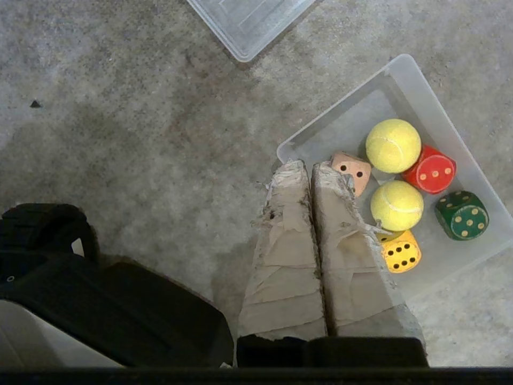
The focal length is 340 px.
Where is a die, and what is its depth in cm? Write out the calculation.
Pixel: (461, 214)
Opposite edges: (450, 193), (473, 238)
Apparent span = sqrt((473 - 450)**2 + (238 - 193)**2) = 51 px
True span ~ 6.4 cm
Distance from the camera = focal length * true span / apparent span = 340 * 6.4 / 51 = 42.7 cm
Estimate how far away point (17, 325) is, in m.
0.27
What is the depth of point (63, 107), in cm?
46.1
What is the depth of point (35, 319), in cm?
26.2
